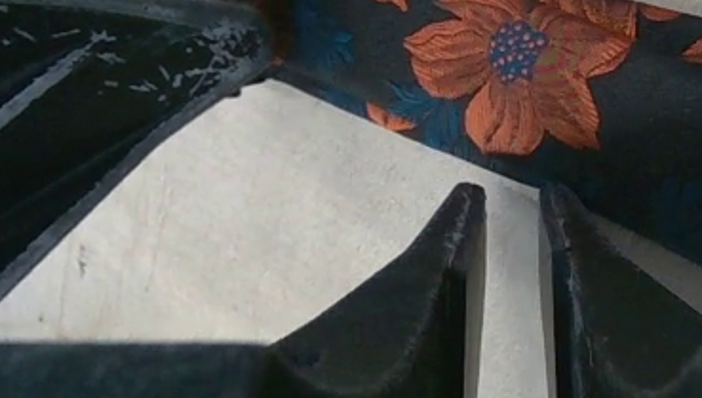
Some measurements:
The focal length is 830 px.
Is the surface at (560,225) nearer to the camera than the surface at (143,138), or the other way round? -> The surface at (560,225)
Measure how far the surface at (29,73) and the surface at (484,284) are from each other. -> Approx. 3.6 in
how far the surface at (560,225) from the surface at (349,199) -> Approx. 3.4 in
